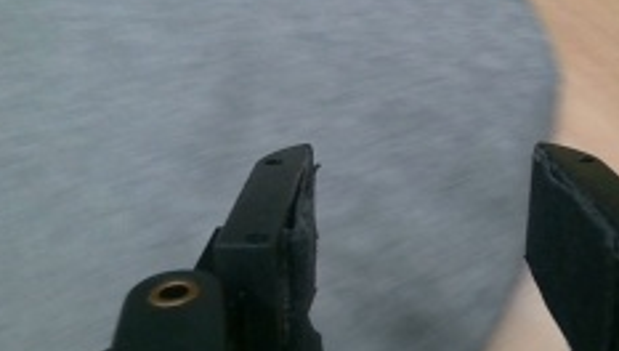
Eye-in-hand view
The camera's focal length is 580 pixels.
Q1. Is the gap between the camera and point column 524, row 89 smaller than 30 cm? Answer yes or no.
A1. Yes.

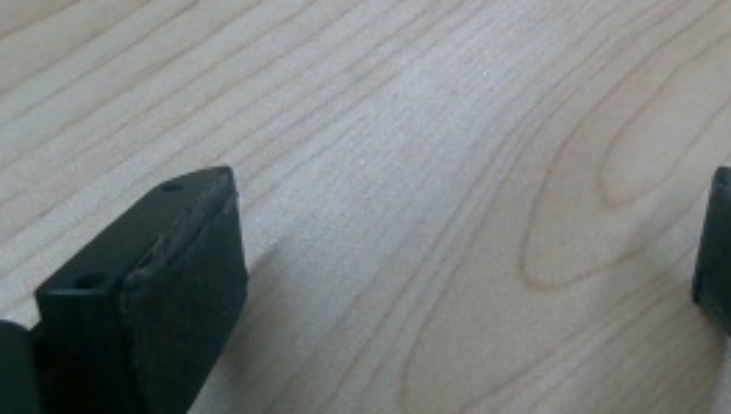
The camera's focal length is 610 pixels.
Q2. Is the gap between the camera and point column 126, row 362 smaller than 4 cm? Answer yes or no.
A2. No.

